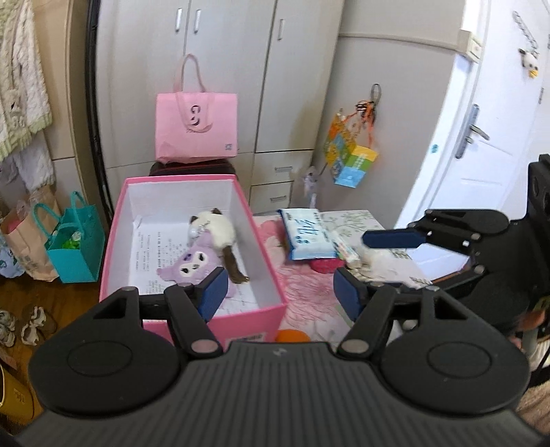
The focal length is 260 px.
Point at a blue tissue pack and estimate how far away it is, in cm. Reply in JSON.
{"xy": [305, 234], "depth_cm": 45.1}
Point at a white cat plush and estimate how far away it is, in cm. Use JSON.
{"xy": [219, 227], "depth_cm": 41.3}
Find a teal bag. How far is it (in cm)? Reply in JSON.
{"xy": [75, 248], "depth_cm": 73.3}
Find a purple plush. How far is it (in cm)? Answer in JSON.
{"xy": [196, 266], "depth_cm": 36.2}
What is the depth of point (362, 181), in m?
1.041
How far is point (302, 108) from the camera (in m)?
1.176
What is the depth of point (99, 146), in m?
0.870
